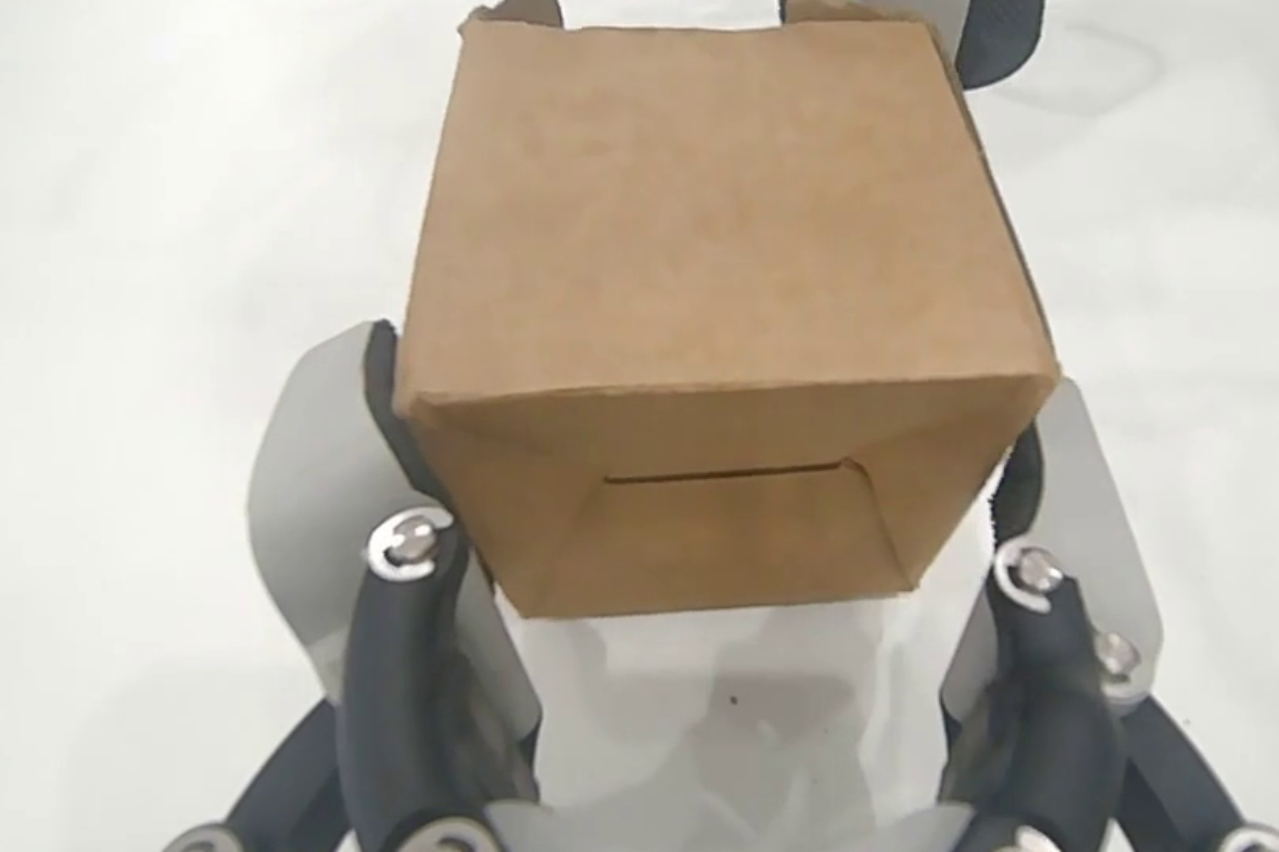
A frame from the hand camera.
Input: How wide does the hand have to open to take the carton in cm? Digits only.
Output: 8.0
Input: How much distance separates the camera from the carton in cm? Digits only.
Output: 10.3
